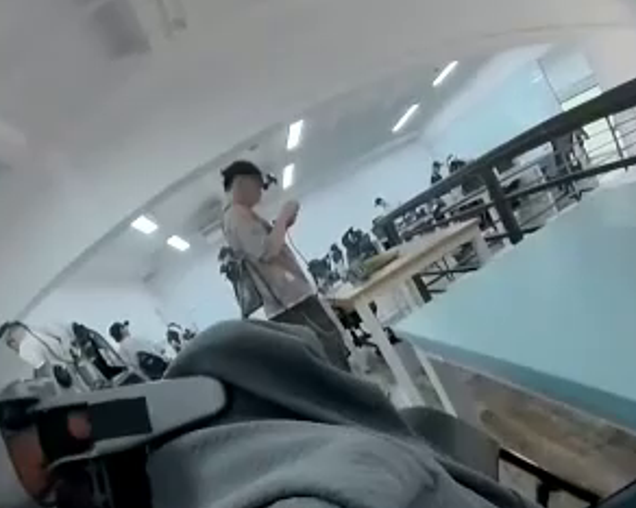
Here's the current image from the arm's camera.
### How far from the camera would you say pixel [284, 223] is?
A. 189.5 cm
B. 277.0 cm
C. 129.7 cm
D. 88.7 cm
A

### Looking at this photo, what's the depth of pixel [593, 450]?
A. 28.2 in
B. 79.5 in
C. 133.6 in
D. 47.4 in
A

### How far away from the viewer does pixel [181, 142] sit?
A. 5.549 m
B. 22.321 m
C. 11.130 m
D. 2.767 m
D

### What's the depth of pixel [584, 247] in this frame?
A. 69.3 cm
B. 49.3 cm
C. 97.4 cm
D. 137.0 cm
B

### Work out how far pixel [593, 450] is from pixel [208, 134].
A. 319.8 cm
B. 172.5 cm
A

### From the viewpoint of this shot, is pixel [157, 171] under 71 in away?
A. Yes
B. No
B

